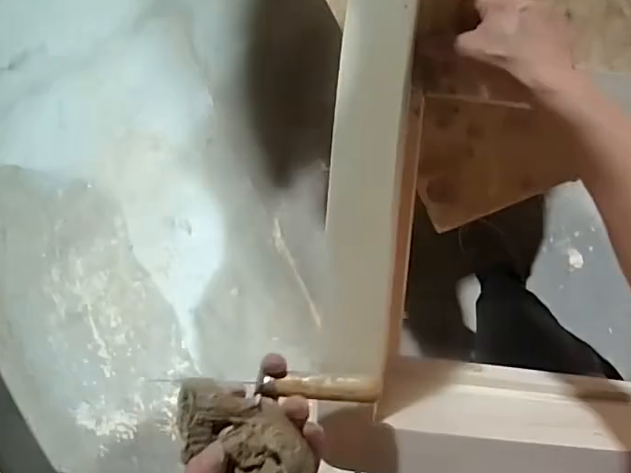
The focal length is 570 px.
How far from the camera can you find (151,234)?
1.488 meters

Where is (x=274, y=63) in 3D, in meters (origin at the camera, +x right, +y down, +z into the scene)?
(-0.114, -0.440, 1.385)

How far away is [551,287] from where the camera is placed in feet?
4.101

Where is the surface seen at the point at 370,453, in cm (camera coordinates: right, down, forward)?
(4.0, 16.6, 40.8)

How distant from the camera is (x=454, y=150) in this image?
0.504m

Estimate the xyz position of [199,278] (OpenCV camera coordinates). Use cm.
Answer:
(-30.5, 10.2, 146.1)

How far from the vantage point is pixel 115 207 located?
153.2 cm

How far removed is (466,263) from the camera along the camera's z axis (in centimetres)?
130.5

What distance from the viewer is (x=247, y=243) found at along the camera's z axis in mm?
1434

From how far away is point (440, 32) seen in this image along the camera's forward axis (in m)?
0.469

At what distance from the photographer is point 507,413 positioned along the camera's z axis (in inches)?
16.84

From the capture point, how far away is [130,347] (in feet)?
5.102
